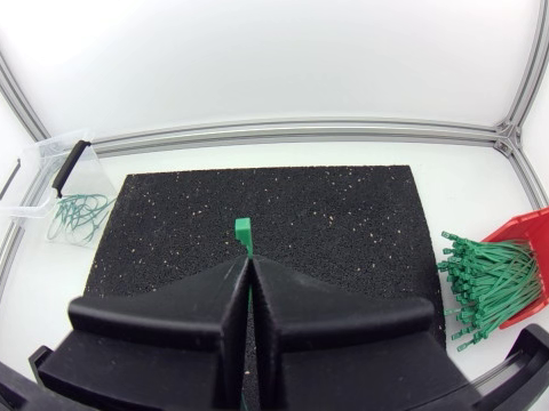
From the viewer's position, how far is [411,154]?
500 millimetres

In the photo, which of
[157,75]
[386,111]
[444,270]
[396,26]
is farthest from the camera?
[386,111]

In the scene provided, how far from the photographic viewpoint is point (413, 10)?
0.32 m

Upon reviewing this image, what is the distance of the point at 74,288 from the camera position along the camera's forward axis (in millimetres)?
377

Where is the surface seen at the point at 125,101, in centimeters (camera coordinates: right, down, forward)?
(-34.7, -24.4, 50.1)

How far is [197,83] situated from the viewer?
1.570 ft

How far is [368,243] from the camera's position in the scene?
0.39 metres

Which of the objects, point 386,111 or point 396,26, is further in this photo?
point 386,111

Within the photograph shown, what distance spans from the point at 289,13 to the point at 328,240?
15.23 inches

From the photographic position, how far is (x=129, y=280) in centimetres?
37.6

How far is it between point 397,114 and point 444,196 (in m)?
0.21

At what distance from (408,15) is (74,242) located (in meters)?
0.80

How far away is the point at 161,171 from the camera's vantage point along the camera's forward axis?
529mm

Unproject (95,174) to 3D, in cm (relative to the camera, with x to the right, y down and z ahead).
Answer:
(-36.1, -6.0, 43.5)

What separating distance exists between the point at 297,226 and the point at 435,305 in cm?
25.6

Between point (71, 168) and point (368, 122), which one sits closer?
point (71, 168)

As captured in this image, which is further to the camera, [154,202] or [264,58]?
[154,202]

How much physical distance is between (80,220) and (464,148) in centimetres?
91.4

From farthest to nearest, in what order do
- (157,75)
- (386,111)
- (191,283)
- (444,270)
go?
(386,111)
(157,75)
(444,270)
(191,283)

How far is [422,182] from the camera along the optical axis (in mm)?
456

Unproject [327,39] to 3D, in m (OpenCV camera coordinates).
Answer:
(0.102, -0.298, 0.395)

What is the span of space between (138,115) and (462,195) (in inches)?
29.31

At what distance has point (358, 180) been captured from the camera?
1.495ft
